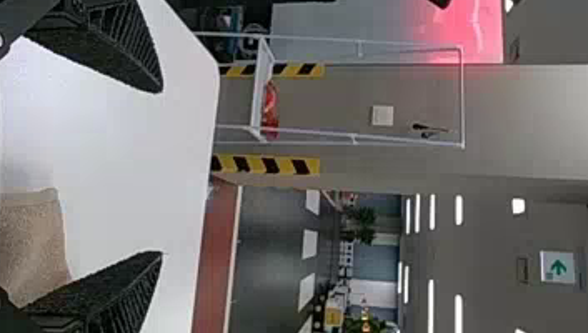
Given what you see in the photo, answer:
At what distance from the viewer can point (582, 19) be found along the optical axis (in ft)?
9.287

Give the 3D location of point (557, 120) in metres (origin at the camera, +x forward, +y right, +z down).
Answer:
(1.961, 1.460, -0.254)

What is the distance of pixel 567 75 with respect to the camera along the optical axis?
2012 mm

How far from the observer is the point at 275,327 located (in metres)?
4.769

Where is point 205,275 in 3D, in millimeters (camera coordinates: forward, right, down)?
(2558, -626, 776)

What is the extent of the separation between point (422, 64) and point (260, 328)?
333.6 cm

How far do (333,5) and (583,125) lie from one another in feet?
5.433

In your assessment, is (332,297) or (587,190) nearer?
(587,190)

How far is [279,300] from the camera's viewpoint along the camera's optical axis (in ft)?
16.180

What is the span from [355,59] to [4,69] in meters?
2.176

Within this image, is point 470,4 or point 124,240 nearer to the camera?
point 124,240

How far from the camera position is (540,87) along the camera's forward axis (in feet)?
6.631

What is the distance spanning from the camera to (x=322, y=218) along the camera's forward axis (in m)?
9.493

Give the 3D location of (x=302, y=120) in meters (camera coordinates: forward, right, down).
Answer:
(2.258, 0.053, -0.285)

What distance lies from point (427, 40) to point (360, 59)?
0.436 metres

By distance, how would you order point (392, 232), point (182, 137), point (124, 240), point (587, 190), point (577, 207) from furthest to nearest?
point (392, 232) → point (577, 207) → point (587, 190) → point (182, 137) → point (124, 240)

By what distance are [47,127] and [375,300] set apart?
1572.6 centimetres

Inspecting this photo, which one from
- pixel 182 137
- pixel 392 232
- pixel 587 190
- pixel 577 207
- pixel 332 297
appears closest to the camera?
pixel 182 137

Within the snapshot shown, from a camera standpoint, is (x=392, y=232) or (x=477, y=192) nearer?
(x=477, y=192)

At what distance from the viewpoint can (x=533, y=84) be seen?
2032 millimetres

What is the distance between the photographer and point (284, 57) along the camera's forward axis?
2375mm

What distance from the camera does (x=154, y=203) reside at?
49.8 cm

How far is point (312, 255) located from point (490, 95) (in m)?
6.364
